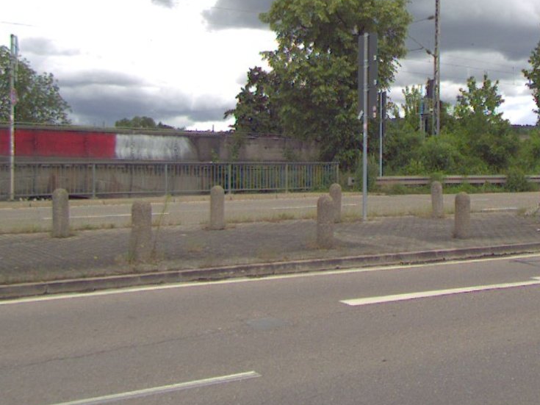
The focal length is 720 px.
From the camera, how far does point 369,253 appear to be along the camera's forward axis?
9881mm

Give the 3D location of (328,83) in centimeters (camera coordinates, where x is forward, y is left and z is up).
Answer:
(2659, -219, 425)

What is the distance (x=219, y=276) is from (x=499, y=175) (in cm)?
2418

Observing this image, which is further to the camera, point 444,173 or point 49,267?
point 444,173

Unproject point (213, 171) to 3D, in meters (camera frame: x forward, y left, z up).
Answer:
(31.89, 2.43, 1.34)

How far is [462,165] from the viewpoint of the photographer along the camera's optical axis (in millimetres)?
31034

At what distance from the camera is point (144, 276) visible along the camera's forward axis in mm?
8356

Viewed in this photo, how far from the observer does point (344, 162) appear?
92.5 ft

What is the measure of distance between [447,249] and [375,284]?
8.75ft

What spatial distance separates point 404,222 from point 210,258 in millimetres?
5720

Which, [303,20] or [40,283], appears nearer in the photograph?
[40,283]

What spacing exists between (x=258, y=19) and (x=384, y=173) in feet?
26.6

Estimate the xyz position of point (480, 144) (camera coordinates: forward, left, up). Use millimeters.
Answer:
(32440, -9661, 2540)

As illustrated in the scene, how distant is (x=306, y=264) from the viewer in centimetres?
934

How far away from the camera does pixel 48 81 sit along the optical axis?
171ft

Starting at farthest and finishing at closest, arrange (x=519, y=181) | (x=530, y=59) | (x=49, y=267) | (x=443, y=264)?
(x=530, y=59) > (x=519, y=181) > (x=443, y=264) > (x=49, y=267)

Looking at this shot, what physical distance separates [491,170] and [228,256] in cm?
2305

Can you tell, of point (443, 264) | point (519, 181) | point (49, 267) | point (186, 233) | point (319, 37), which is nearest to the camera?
point (49, 267)

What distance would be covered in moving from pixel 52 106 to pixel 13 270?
1799 inches

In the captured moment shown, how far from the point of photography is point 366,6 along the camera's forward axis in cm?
2732

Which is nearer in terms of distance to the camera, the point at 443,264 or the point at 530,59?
the point at 443,264

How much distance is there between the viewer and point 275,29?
27504mm

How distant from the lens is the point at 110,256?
919 cm
